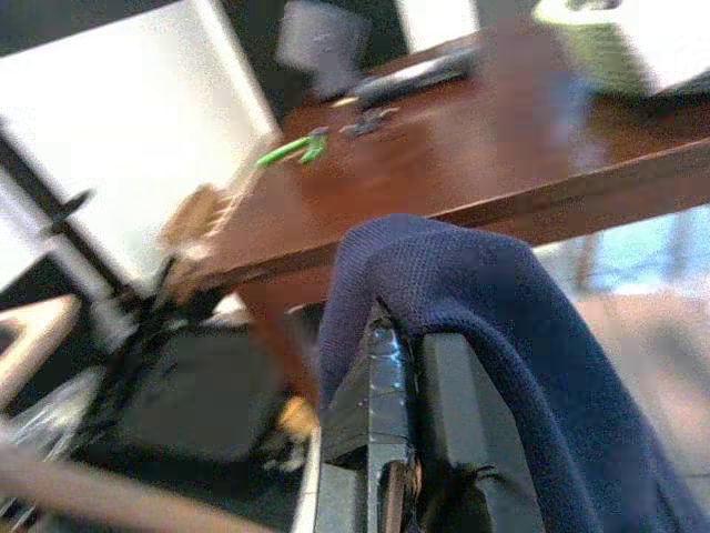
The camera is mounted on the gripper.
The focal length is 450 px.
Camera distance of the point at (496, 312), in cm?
I'd say 10.3cm.
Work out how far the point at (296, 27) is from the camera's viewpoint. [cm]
It's about 85.0cm away.
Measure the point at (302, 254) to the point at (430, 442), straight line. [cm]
The distance is about 41.4cm.
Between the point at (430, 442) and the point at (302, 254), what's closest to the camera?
Looks like the point at (430, 442).
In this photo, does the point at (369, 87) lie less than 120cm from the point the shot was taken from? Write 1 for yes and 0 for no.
1
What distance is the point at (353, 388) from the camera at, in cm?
Depth: 7.1cm.
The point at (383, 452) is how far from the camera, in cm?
Roughly 6.1cm from the viewpoint.
